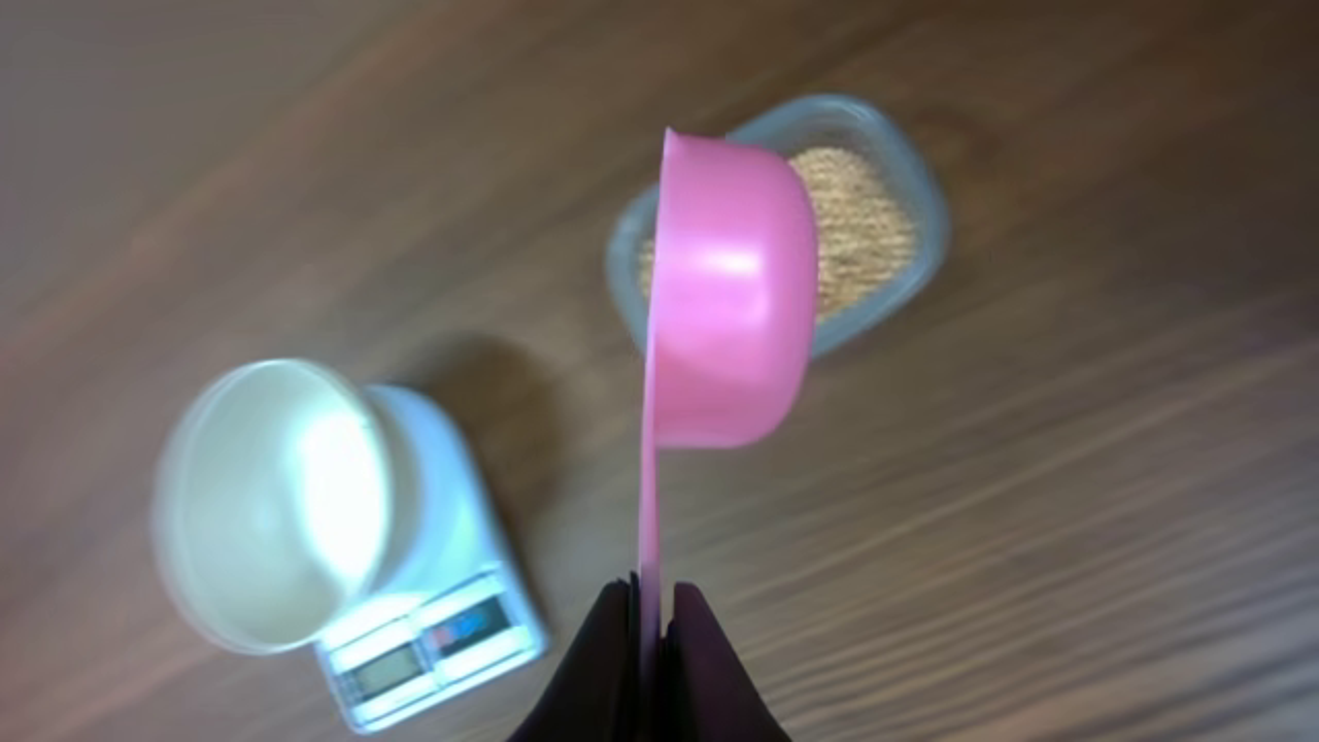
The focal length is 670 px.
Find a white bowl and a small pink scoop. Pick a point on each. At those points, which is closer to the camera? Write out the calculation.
White bowl: pixel (273, 516), depth ≈ 45.0 cm
Small pink scoop: pixel (730, 328), depth ≈ 12.2 cm
Compare the depths: 12.2 < 45.0
Answer: small pink scoop
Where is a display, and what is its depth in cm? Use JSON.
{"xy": [396, 666], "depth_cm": 44.3}
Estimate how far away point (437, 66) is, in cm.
51.5
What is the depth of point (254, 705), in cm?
50.0
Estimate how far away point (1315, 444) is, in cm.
31.6
